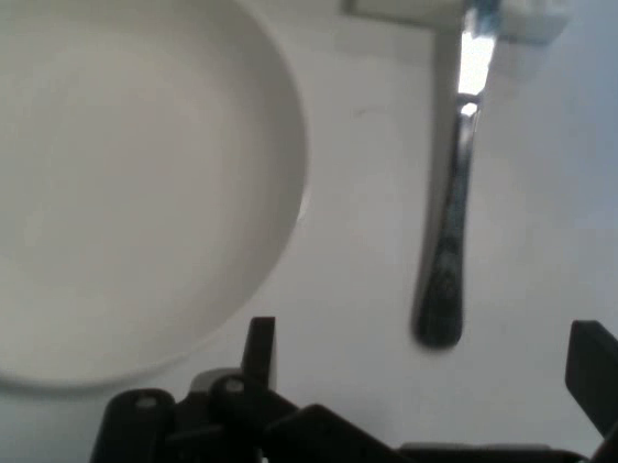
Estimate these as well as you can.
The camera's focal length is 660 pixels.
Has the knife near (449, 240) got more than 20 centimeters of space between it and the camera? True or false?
true

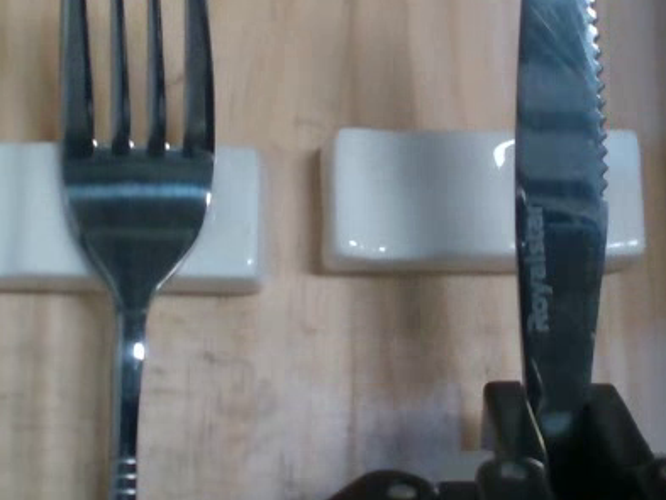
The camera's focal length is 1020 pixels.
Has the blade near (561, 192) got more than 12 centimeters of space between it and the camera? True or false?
true

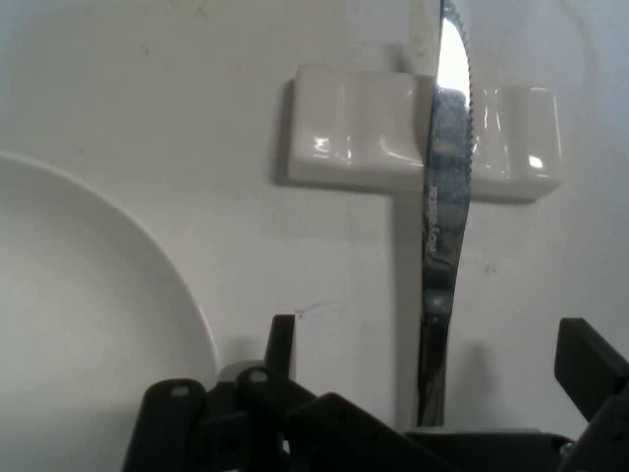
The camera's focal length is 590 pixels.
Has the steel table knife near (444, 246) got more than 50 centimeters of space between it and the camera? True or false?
false

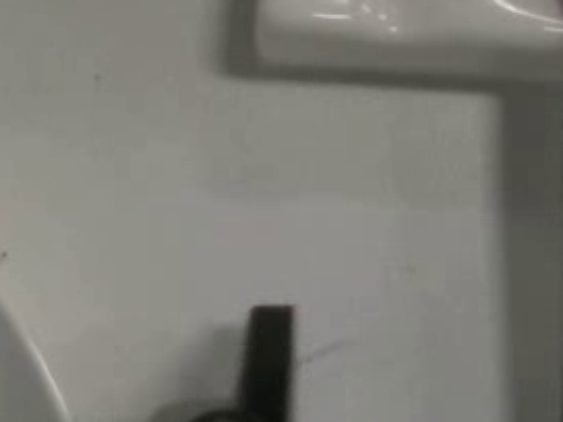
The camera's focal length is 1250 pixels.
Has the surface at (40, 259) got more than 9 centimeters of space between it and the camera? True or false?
true

